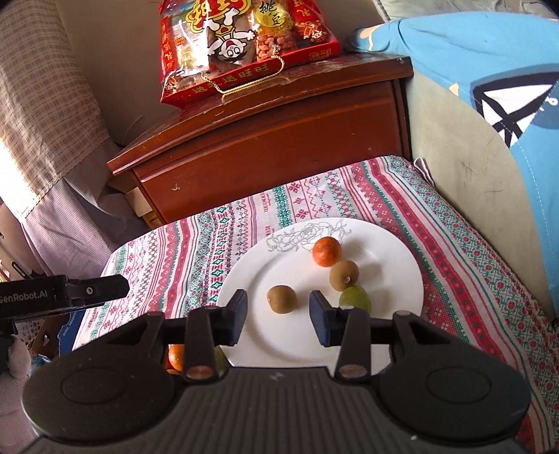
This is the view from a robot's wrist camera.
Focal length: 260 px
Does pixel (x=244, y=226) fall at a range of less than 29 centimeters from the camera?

no

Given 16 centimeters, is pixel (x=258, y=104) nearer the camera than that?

no

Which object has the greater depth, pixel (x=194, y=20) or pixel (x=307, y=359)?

pixel (x=194, y=20)

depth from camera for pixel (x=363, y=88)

30.3 centimeters

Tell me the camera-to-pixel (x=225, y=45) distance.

41.0 centimeters

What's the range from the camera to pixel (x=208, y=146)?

36.3 centimeters

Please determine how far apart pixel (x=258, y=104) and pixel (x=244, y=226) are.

17.1 centimeters

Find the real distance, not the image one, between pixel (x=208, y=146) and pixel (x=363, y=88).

24.0 centimeters

